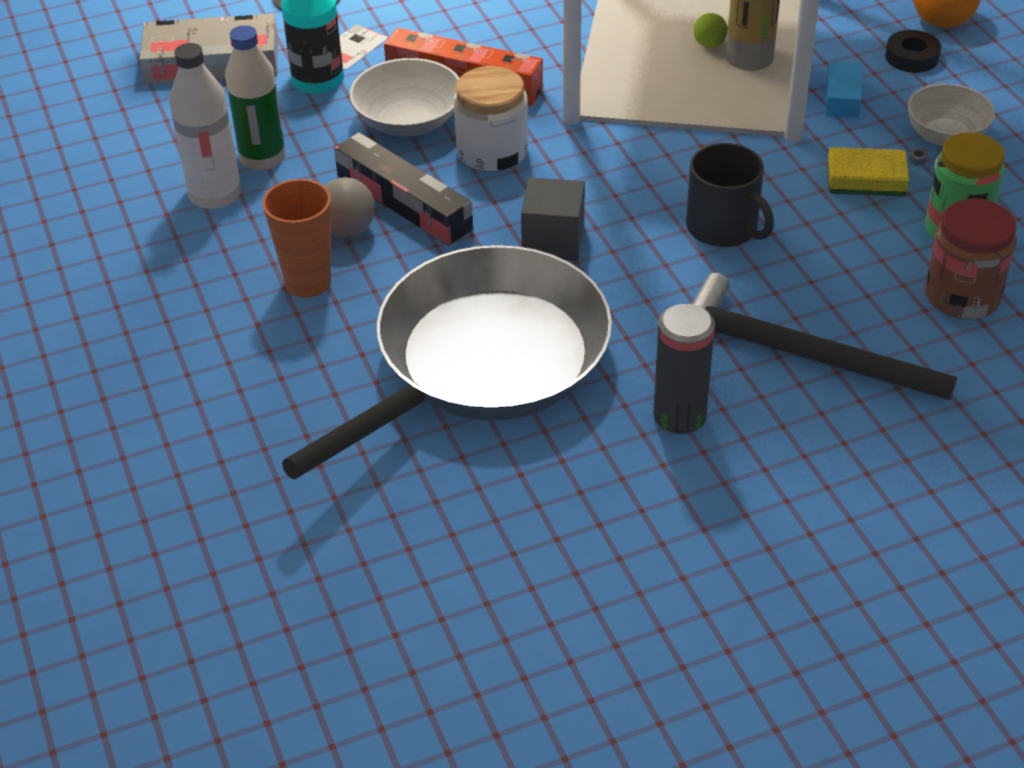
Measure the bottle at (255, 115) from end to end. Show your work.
Physical size ≈ 17.7 cm
Edges: (242, 25), (264, 169)
Size in pixels = √((264 - 242)² + (169 - 25)²) = 146 px
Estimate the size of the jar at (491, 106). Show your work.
Physical size ≈ 12.0 cm
Edges: (491, 66), (491, 171)
Size in pixels = 171 - 66 = 105 px
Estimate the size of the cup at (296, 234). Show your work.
Physical size ≈ 12.5 cm
Edges: (296, 179), (296, 295)
Size in pixels = 295 - 179 = 116 px
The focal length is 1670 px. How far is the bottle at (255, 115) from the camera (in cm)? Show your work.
Distance from the camera = focal length × physical size / size in pixels = 1670 × 17.7 / 146 = 202.5 cm
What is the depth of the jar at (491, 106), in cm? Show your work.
Distance from the camera = focal length × physical size / size in pixels = 1670 × 12.0 / 105 = 190.9 cm
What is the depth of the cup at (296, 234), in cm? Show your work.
Distance from the camera = focal length × physical size / size in pixels = 1670 × 12.5 / 116 = 180.0 cm
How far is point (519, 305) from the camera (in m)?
1.79
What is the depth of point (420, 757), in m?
1.40
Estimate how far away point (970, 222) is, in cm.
170.9
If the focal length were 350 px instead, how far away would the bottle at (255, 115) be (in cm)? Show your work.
Distance from the camera = focal length × physical size / size in pixels = 350 × 17.7 / 146 = 42.4 cm
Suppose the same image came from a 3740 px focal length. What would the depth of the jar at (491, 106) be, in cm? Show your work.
Distance from the camera = focal length × physical size / size in pixels = 3740 × 12.0 / 105 = 427.4 cm
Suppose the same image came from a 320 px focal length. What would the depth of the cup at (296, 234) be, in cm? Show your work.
Distance from the camera = focal length × physical size / size in pixels = 320 × 12.5 / 116 = 34.5 cm
